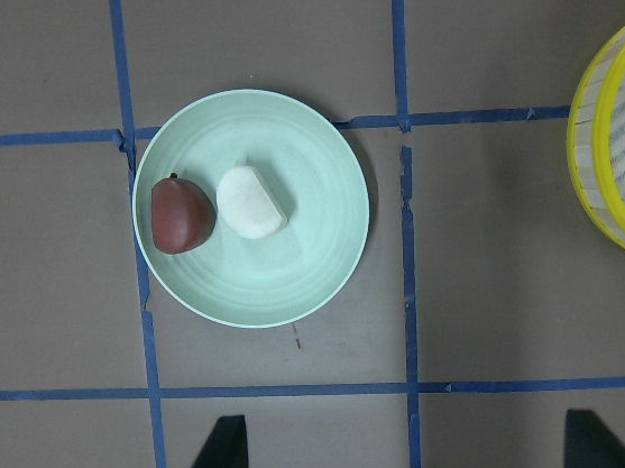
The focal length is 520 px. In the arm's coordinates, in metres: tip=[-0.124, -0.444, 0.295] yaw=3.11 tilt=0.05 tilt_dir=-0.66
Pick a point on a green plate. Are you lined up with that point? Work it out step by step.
Green plate: at (240, 283)
Going straight down, the gripper lands at: (394, 277)
Offset right in the picture ≈ -0.137 m
Offset up in the picture ≈ -0.003 m
Picture right, in the arm's axes = (cos(yaw), sin(yaw)) = (cos(3.11), sin(3.11)) = (-1.000, 0.032)
Picture up, in the arm's axes = (-sin(yaw), cos(yaw)) = (-0.032, -1.000)
Move = offset right · picture right + offset up · picture up = -0.137 · (-1.000, 0.032) + (-0.003) · (-0.032, -1.000) = (0.137, -0.001) m
Goal = tip + move = (-0.124, -0.444) + (0.137, -0.001) = (0.013, -0.445) m
Length of the move = √(0.137² + (-0.001)²) = 0.137 m
Lined up (within 0.02 m)? 0.137 ≥ 0.02, so no
